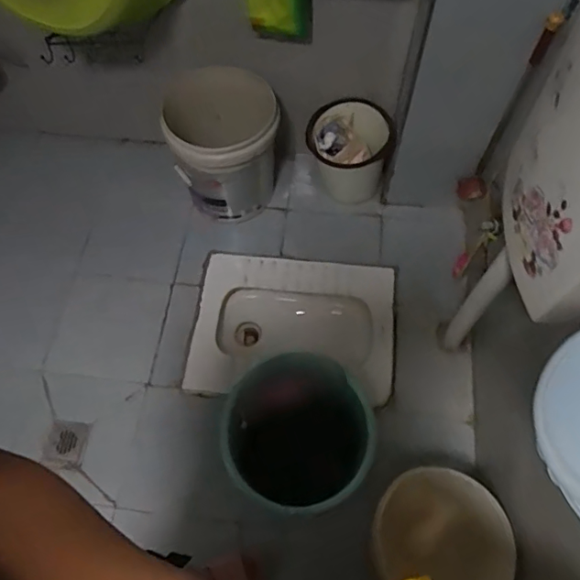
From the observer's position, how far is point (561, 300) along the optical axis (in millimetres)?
744

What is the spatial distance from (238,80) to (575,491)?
131.1cm

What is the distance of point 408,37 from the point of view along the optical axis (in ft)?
4.30

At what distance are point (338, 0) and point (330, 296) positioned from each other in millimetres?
796

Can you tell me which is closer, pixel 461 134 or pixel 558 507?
pixel 558 507

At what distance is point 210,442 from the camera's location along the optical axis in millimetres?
1315

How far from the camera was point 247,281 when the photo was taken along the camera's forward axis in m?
1.57

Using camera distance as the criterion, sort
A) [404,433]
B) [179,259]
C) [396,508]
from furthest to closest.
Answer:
[179,259] → [404,433] → [396,508]

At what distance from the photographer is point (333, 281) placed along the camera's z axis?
1561 mm

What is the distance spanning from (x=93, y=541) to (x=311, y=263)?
4.147ft

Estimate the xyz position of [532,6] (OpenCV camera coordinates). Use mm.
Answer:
(510, -595, 1049)

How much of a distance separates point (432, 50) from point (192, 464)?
1.15 meters

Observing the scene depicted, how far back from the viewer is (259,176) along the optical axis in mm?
1417

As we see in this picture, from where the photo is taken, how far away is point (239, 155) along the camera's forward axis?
52.26 inches

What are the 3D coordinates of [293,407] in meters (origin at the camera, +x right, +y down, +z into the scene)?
(0.008, 0.252, 1.131)

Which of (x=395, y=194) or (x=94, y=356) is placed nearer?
(x=94, y=356)

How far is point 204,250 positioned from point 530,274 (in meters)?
1.01

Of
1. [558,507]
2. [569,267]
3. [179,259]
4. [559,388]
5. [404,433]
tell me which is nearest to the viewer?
[559,388]

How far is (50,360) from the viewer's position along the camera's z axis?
1.45 meters

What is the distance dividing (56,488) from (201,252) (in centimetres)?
125.3

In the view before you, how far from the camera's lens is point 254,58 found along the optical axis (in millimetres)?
1368

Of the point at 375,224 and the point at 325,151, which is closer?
the point at 325,151

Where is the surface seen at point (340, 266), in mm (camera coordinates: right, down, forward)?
(154, -74, 1571)
